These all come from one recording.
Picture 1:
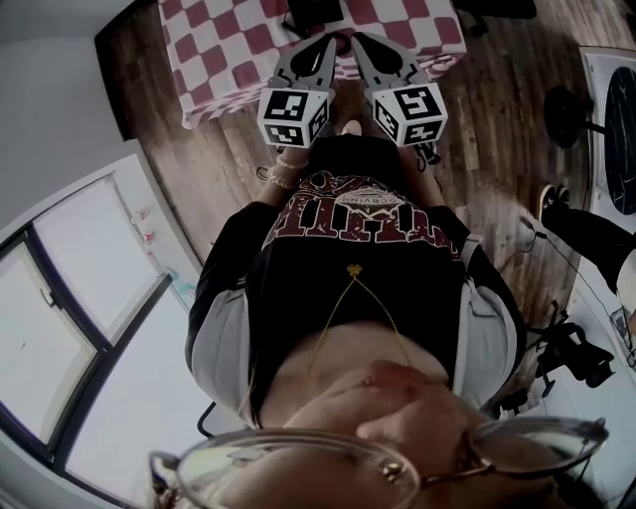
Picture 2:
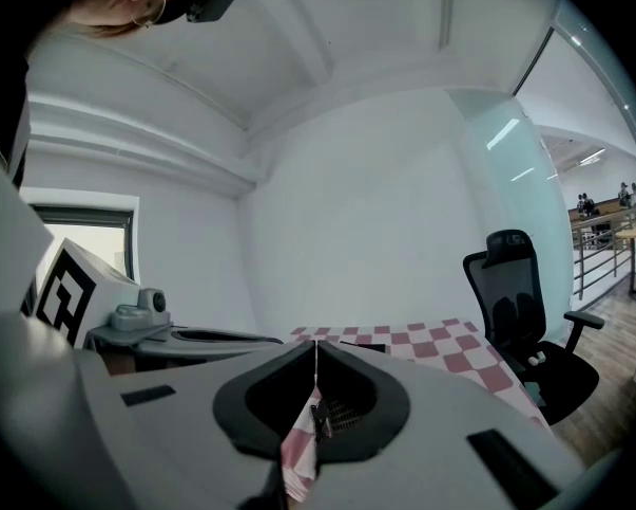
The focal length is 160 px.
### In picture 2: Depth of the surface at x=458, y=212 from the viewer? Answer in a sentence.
I'd say 92.0 cm.

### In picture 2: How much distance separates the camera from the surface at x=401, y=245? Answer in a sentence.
Its depth is about 109.1 cm.

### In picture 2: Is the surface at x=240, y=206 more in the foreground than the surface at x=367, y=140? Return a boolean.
false

